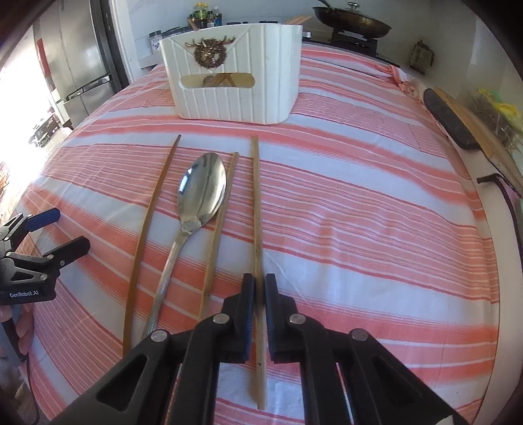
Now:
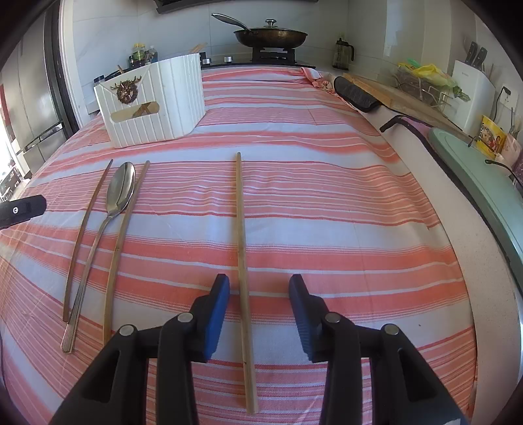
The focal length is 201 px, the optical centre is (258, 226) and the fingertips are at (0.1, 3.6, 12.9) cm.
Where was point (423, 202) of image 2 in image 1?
[494, 275]
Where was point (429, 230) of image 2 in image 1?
[491, 307]
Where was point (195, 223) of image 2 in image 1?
[315, 274]
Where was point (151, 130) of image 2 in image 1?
[236, 107]
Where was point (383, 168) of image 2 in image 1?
[476, 231]
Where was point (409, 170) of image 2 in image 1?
[490, 235]
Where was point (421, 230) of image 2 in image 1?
[487, 308]
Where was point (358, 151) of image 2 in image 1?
[458, 202]
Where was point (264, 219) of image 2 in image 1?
[385, 281]
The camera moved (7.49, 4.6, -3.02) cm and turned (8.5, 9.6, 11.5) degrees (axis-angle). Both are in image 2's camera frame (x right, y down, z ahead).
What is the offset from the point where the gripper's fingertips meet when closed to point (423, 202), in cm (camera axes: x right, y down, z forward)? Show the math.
Same point in image 1: (494, 275)
Lens distortion: too large to triangulate
Depth ≈ 15.9 cm
Right of the camera ≈ 17.6 cm
Down from the camera ≈ -2.5 cm
From the fingertips = (right, down, depth) − fingertips = (17.6, -2.5, 15.9) − (0.1, 3.6, 12.9) = (17.5, -6.1, 3.0) cm
Would closing now pinch that exact spot? no
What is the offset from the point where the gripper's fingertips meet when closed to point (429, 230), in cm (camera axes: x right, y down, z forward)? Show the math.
Same point in image 1: (491, 307)
Lens distortion: too large to triangulate
Depth ≈ 13.7 cm
Right of the camera ≈ 16.0 cm
Down from the camera ≈ 0.5 cm
From the fingertips = (right, down, depth) − fingertips = (16.0, 0.5, 13.7) − (0.1, 3.6, 12.9) = (15.9, -3.1, 0.8) cm
Would closing now pinch that exact spot? no
